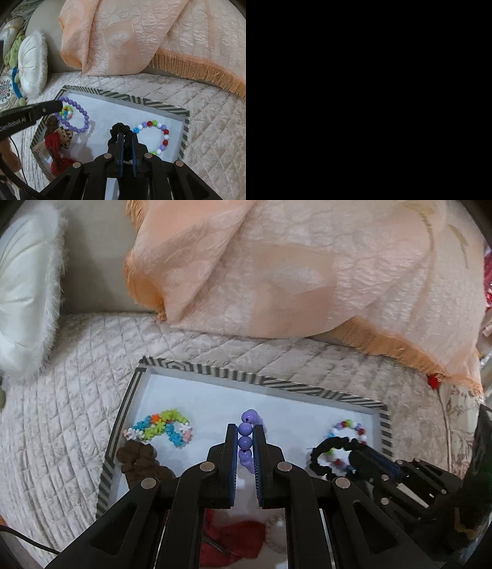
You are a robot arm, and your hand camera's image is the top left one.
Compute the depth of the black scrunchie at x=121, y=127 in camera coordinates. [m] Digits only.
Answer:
0.129
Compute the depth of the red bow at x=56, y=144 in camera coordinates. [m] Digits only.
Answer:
0.156
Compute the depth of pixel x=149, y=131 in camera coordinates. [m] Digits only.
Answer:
0.166
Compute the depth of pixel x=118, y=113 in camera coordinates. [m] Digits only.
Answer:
0.202
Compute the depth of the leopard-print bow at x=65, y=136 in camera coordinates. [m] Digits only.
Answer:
0.180
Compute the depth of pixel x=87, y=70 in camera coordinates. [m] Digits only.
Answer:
0.327
